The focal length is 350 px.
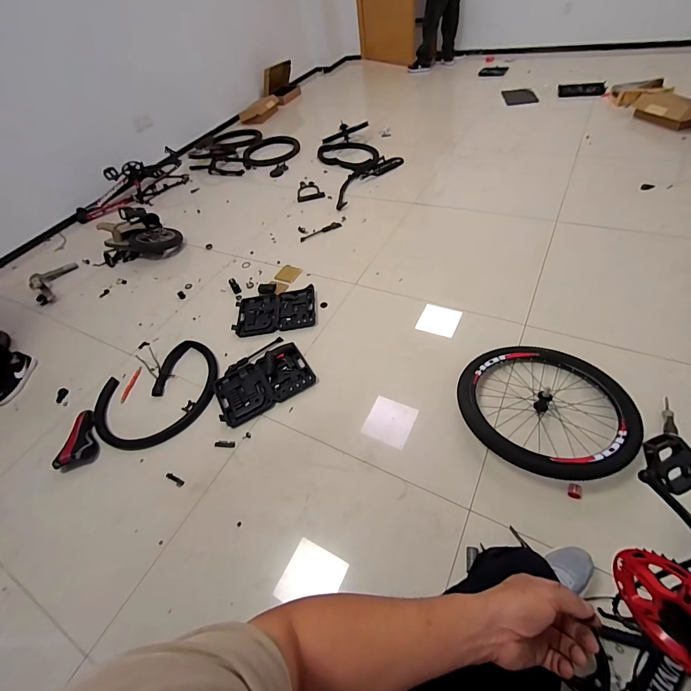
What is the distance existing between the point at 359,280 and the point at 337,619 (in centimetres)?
155.8

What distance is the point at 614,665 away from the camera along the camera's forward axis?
2.523ft

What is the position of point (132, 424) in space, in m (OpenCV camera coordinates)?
(-0.812, 0.301, 1.358)

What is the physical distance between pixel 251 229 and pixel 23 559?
1811 mm

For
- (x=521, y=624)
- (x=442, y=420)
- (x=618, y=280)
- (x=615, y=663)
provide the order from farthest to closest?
(x=618, y=280) > (x=442, y=420) > (x=615, y=663) > (x=521, y=624)

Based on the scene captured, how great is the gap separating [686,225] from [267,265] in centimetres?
208.3

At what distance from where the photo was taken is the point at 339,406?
1308 millimetres

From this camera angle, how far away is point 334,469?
1.160m

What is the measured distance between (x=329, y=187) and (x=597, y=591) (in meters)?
2.376

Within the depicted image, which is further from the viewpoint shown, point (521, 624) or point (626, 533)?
point (626, 533)

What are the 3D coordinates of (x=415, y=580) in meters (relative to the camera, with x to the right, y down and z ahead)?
(0.187, 0.630, 0.945)

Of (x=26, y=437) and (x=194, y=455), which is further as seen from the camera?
(x=26, y=437)

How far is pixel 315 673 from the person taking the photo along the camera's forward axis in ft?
1.034

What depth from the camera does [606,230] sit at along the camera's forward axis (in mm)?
1769

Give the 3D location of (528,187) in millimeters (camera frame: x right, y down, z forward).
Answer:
(1083, -934, 2090)

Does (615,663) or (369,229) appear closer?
(615,663)

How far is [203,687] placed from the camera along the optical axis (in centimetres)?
20.3

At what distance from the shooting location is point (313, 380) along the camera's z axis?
4.568 ft

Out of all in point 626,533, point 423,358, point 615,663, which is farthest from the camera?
point 423,358

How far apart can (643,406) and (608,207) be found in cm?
124.5

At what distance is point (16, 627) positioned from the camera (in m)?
0.987

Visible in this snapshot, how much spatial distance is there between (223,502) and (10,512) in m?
0.728

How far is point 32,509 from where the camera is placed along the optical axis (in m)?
1.191
